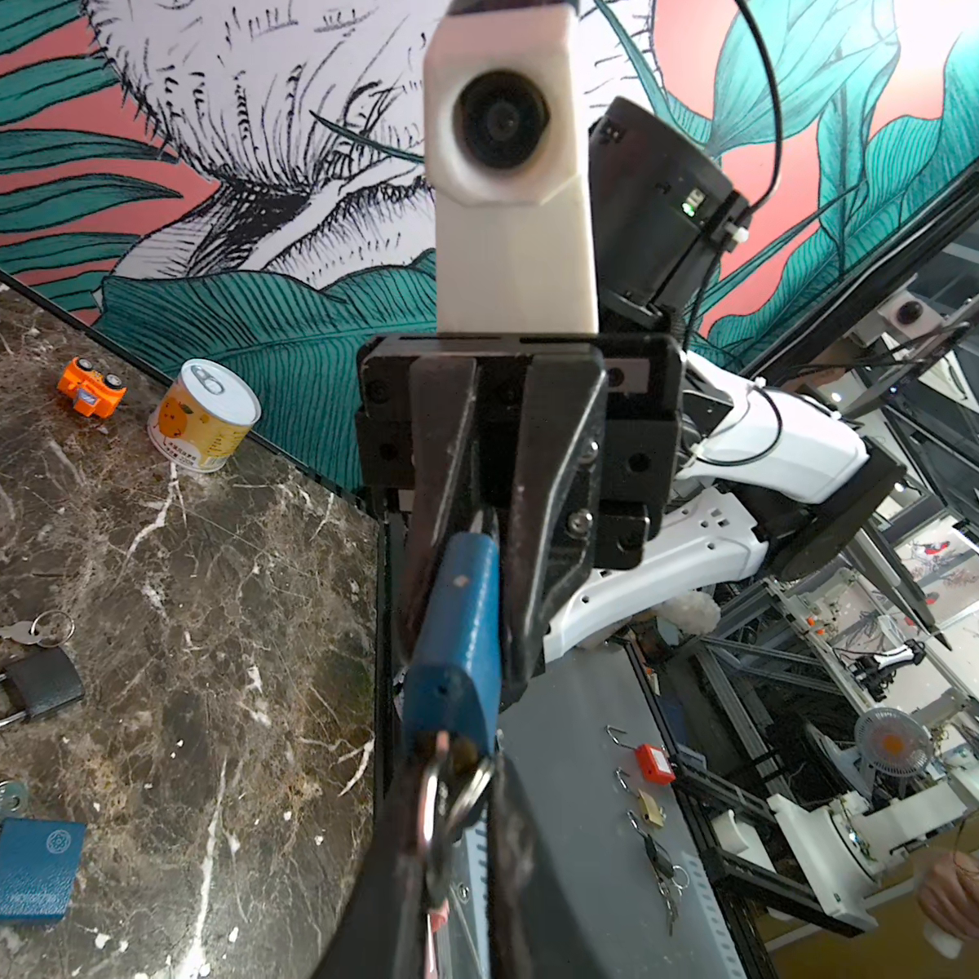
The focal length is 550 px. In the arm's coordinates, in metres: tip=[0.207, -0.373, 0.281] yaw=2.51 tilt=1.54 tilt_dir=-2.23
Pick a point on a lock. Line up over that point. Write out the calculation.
Lock: at (454, 635)
Spot straight below the gripper: (448, 790)
Error right in the image: about -0.015 m
Error up in the image: about 0.007 m
Image right, in the arm's axes = (cos(yaw), sin(yaw)) = (cos(2.51), sin(2.51)) = (-0.807, 0.590)
Image up, in the arm's axes = (-sin(yaw), cos(yaw)) = (-0.590, -0.807)
Move = error right * image right + error up * image up = -0.015 * (-0.807, 0.590) + 0.007 * (-0.590, -0.807) = (0.008, -0.014) m
Target = tip + move = (0.207, -0.373) + (0.008, -0.014) = (0.215, -0.387) m
Length of the move = sqrt(0.008^2 + (-0.014)^2) = 0.016 m
Lined up before the move (within 0.02 m)? 0.016 < 0.02, so yes
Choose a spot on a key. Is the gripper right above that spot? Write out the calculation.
Key: at (3, 800)
Spot straight below the gripper: (448, 790)
Error right in the image: about -0.060 m
Error up in the image: about 0.105 m
Image right, in the arm's axes = (cos(yaw), sin(yaw)) = (cos(2.51), sin(2.51)) = (-0.807, 0.590)
Image up, in the arm's axes = (-sin(yaw), cos(yaw)) = (-0.590, -0.807)
Move = error right * image right + error up * image up = -0.060 * (-0.807, 0.590) + 0.105 * (-0.590, -0.807) = (-0.014, -0.120) m
Target = tip + move = (0.207, -0.373) + (-0.014, -0.120) = (0.193, -0.493) m
Length of the move = sqrt((-0.014)^2 + (-0.120)^2) = 0.121 m
Lined up (within 0.02 m)? 0.121 >= 0.02, so no
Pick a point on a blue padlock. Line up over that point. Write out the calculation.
Blue padlock: at (17, 874)
Spot straight below the gripper: (448, 790)
Error right in the image: about -0.037 m
Error up in the image: about 0.077 m, after correcting for the viewing angle (in raw pixels, the point is below the landing spot)
Image right, in the arm's axes = (cos(yaw), sin(yaw)) = (cos(2.51), sin(2.51)) = (-0.807, 0.590)
Image up, in the arm's axes = (-sin(yaw), cos(yaw)) = (-0.590, -0.807)
Move = error right * image right + error up * image up = -0.037 * (-0.807, 0.590) + 0.077 * (-0.590, -0.807) = (-0.016, -0.084) m
Target = tip + move = (0.207, -0.373) + (-0.016, -0.084) = (0.191, -0.457) m
Length of the move = sqrt((-0.016)^2 + (-0.084)^2) = 0.086 m
Lined up before the move (within 0.02 m)? 0.086 >= 0.02, so no
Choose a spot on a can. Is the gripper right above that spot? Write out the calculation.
Can: at (202, 414)
Spot straight below the gripper: (448, 790)
Error right in the image: about -0.099 m
Error up in the image: about 0.376 m
Image right, in the arm's axes = (cos(yaw), sin(yaw)) = (cos(2.51), sin(2.51)) = (-0.807, 0.590)
Image up, in the arm's axes = (-sin(yaw), cos(yaw)) = (-0.590, -0.807)
Move = error right * image right + error up * image up = -0.099 * (-0.807, 0.590) + 0.376 * (-0.590, -0.807) = (-0.142, -0.362) m
Target = tip + move = (0.207, -0.373) + (-0.142, -0.362) = (0.065, -0.735) m
Length of the move = sqrt((-0.142)^2 + (-0.362)^2) = 0.389 m
Lined up (within 0.02 m)? 0.389 >= 0.02, so no
